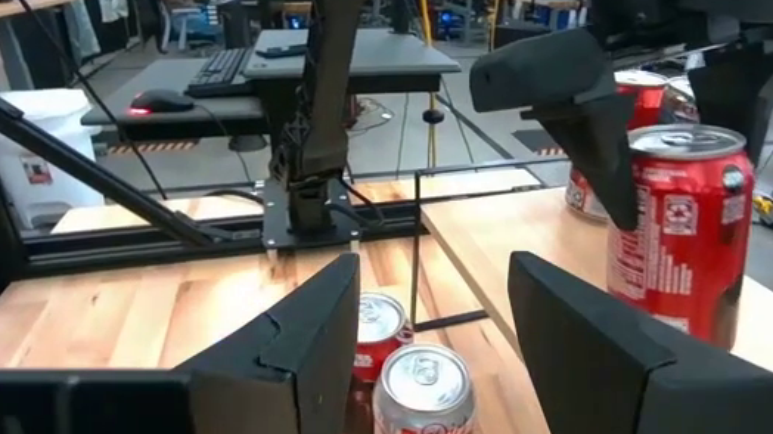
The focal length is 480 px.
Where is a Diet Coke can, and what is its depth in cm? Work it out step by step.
Position in the image: (421, 391)
Endpoints: (373, 397), (475, 397)
Apparent size = 475 − 373 = 102 px
True size ≈ 6.1 cm
Distance from the camera = focal length × true size ÷ apparent size = 480 × 6.1 ÷ 102 = 28.7 cm
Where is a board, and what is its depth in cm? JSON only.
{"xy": [500, 238], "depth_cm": 39.2}
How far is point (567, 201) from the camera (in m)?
0.433
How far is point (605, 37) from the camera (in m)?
0.232
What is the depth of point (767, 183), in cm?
267.7
